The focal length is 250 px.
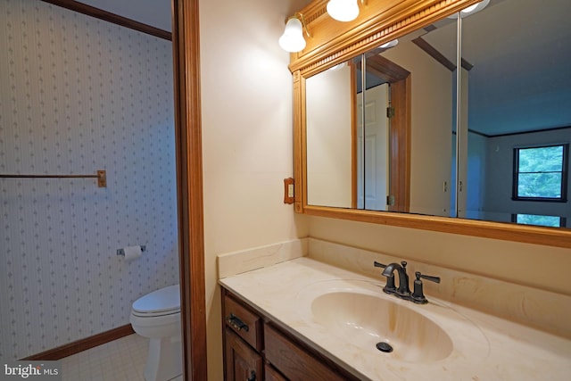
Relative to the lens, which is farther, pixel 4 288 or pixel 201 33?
pixel 4 288

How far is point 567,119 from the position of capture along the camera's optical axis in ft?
2.09

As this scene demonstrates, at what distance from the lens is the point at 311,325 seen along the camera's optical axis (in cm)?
72

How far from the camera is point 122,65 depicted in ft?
6.23

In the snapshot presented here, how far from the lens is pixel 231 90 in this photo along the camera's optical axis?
110 cm

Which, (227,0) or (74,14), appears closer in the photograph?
(227,0)

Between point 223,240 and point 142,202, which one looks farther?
point 142,202

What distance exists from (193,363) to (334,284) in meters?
0.66

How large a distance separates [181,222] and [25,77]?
155cm

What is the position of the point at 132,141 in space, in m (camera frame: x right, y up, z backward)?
(-1.20, 0.38, -1.97)

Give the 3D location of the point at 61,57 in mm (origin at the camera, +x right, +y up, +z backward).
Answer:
(-1490, 883, -1673)

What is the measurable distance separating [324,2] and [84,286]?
7.52ft

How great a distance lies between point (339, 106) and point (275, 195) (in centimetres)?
53

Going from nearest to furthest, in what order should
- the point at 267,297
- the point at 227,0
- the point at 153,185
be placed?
the point at 267,297 → the point at 227,0 → the point at 153,185

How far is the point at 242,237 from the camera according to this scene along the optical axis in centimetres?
115

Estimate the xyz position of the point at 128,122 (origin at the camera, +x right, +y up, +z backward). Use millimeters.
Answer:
(-1213, 522, -1940)

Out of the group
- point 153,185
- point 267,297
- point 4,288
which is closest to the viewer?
point 267,297

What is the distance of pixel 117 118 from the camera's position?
6.21 feet

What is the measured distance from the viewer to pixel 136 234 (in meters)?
2.00

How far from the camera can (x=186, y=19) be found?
971 millimetres

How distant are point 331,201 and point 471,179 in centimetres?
56

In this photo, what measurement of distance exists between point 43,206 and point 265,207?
5.02 ft

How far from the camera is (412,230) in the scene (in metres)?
0.98
